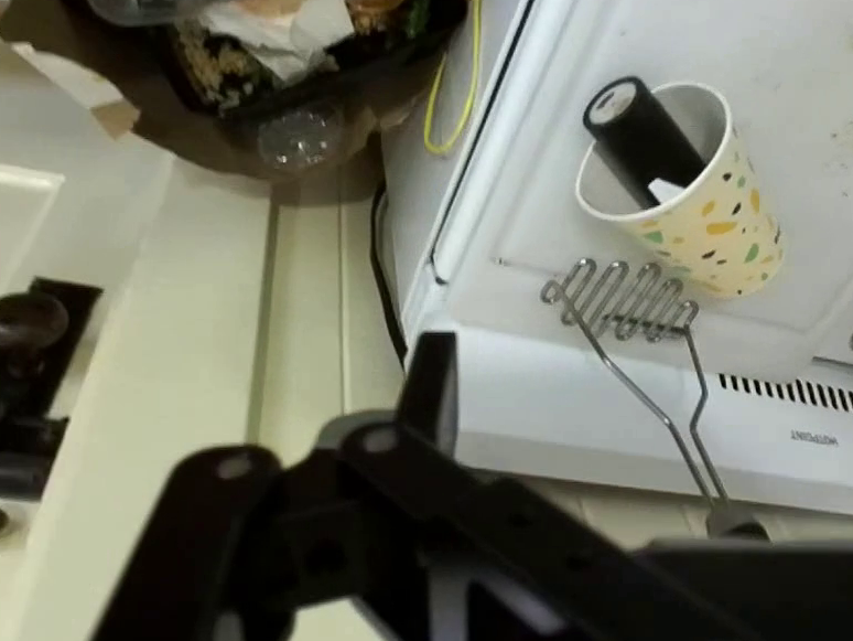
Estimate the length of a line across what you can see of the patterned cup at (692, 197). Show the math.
Actual size ≈ 7.5 cm
Edges: (651, 253), (738, 137)
Size in the image = √((738 − 651)² + (253 − 137)²) = 145 px
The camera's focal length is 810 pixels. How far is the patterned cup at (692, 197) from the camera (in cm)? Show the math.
Depth = focal length × actual size ÷ size in the image = 810 × 7.5 ÷ 145 = 41.9 cm
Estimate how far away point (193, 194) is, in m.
0.699
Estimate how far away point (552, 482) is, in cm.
56.9
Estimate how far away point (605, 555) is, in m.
0.086
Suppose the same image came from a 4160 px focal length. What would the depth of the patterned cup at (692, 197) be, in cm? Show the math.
Depth = focal length × actual size ÷ size in the image = 4160 × 7.5 ÷ 145 = 215.2 cm
